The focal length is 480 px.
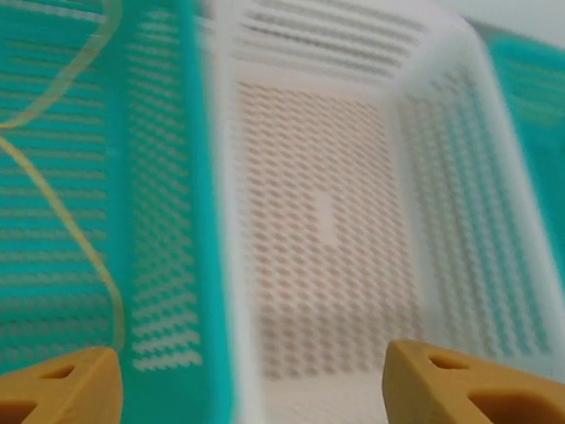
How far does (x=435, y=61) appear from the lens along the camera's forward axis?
459mm

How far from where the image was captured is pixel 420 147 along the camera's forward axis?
470 millimetres

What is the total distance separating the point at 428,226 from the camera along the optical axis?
454mm

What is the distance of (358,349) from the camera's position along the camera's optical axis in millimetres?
395

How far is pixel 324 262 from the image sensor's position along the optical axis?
0.405 meters

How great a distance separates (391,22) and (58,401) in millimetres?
428

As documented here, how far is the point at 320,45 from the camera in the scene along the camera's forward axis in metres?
0.430

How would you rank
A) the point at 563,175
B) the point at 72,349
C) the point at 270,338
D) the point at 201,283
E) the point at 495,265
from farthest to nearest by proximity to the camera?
the point at 563,175, the point at 495,265, the point at 270,338, the point at 72,349, the point at 201,283

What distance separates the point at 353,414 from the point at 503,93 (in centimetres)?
30.2

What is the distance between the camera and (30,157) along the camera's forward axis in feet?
1.053

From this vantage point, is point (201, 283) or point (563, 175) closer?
point (201, 283)

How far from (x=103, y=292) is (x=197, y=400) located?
117 millimetres

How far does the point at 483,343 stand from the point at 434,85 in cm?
23.7

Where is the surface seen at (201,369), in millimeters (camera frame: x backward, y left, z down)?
(-243, 41, 80)

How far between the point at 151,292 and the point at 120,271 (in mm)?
41

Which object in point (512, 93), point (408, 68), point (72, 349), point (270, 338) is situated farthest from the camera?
point (512, 93)

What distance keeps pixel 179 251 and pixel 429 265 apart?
10.26 inches

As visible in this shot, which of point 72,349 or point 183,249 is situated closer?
point 183,249

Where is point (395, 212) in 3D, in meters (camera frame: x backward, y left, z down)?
(-0.461, -0.105, 0.000)

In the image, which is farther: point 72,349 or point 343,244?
point 343,244

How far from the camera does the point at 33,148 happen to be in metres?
0.324

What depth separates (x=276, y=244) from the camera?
0.389m

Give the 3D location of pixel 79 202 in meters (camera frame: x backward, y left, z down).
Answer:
(-0.328, 0.144, -0.006)
